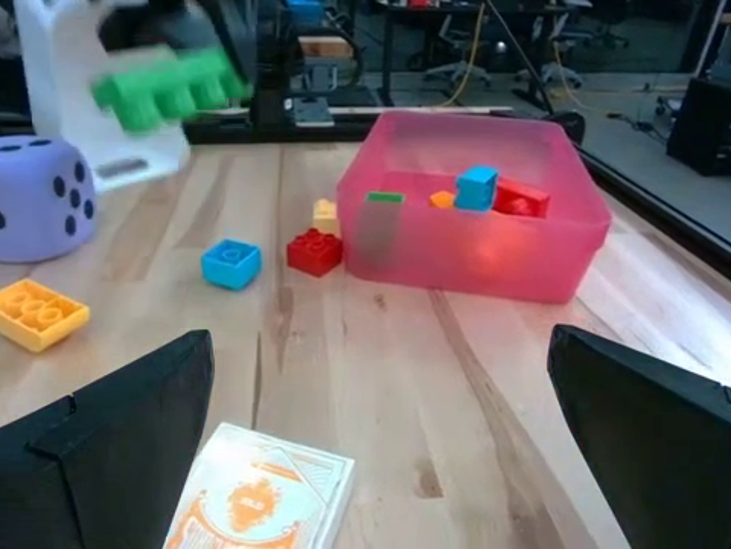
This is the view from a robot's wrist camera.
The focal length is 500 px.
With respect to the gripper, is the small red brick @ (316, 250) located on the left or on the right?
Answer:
Left.
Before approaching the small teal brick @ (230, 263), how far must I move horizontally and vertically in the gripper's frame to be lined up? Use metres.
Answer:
Left 0.093 m / down 0.063 m.
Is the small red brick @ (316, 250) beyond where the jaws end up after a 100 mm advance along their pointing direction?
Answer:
Yep.
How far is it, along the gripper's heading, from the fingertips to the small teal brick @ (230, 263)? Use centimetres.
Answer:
23.6 cm.
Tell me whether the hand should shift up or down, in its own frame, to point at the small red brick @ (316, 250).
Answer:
Down.
